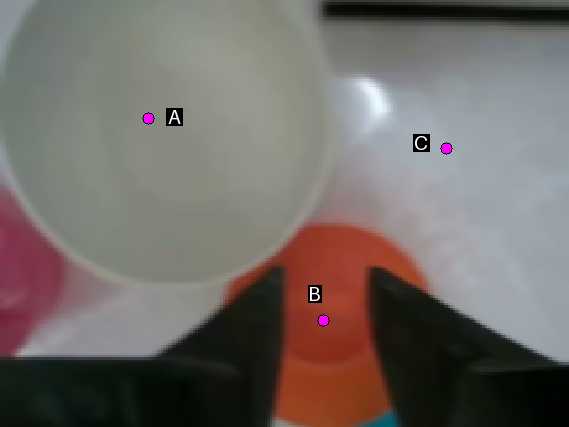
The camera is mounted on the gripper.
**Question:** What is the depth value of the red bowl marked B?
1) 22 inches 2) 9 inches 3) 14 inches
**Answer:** 2)

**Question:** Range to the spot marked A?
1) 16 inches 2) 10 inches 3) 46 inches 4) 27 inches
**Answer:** 2)

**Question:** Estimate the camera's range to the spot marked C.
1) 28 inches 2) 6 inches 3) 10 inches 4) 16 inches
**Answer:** 3)

